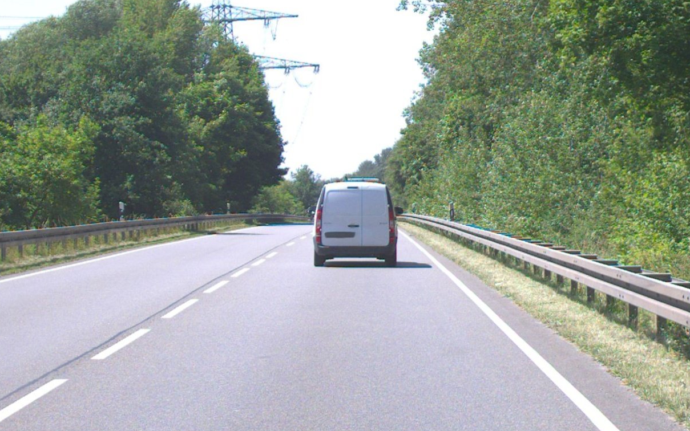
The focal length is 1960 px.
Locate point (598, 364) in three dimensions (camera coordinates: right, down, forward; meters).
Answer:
(2.24, 1.31, 17.21)

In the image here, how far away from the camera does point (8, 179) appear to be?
53.3m

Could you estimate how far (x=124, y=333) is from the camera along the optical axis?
20853mm

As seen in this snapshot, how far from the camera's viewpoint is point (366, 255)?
4020 cm

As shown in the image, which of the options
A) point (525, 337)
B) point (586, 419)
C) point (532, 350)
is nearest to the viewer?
point (586, 419)

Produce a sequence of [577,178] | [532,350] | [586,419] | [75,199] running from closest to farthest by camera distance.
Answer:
[586,419] → [532,350] → [577,178] → [75,199]

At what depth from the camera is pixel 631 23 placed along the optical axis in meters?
37.9

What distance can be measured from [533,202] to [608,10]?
13.4 metres

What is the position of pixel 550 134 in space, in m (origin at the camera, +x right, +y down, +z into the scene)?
(5.54, -2.17, 52.72)

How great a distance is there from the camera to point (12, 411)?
13.6 m

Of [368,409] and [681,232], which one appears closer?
[368,409]

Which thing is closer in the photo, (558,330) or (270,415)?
(270,415)

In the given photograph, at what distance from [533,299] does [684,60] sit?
37.3 feet

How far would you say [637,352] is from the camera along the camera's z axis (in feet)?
57.4

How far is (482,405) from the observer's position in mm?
13942

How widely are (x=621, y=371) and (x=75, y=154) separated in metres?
45.9

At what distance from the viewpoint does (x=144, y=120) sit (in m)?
80.2

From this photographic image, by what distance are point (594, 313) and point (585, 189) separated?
84.2ft

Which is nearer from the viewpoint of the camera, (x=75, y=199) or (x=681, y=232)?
(x=681, y=232)

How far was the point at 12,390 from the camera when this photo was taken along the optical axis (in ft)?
49.4

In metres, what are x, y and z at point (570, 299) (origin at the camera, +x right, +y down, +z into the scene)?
(2.94, 1.08, 25.49)

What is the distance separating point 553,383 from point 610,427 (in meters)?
2.90

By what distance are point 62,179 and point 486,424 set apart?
157 ft
